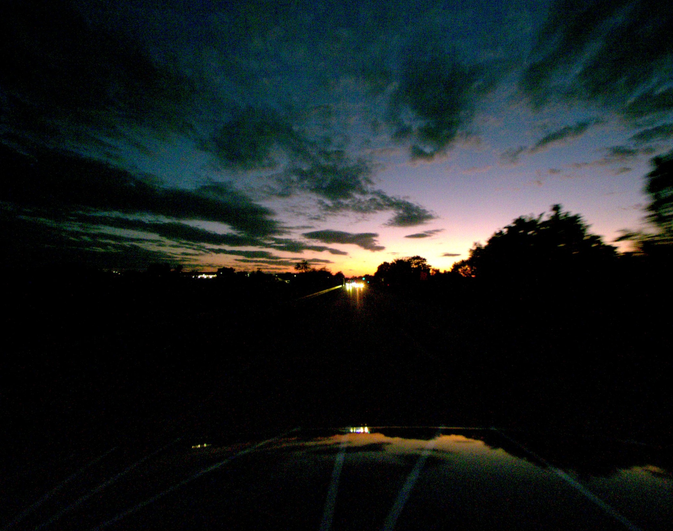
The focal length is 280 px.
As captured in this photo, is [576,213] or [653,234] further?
[576,213]

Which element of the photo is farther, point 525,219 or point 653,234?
point 525,219

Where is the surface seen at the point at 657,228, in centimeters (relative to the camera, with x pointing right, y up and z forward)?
(2182, 240, 1751)

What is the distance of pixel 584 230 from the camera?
24467 millimetres

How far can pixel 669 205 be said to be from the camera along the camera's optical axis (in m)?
16.8

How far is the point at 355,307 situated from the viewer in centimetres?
1785

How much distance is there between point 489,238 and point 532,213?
7432 millimetres

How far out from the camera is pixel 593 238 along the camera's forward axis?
25663 mm

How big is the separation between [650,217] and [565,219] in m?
9.95

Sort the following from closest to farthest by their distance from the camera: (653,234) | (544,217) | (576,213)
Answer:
(653,234) → (576,213) → (544,217)

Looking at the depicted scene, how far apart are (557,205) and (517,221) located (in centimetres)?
589

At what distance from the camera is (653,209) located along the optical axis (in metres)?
17.7

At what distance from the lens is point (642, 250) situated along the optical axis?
703 inches

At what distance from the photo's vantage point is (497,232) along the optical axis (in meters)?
37.9

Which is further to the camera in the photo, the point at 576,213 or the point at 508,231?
the point at 508,231

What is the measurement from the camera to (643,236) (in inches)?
744

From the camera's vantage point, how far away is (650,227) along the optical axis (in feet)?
60.9

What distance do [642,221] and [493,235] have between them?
20.8 m

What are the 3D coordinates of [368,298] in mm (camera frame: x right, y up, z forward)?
(3764, -3394, 27324)

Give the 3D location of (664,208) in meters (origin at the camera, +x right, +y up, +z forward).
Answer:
(21.86, 3.65, 17.19)

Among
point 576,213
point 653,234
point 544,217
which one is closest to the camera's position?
point 653,234

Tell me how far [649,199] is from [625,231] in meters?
3.59

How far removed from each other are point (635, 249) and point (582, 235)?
637 centimetres
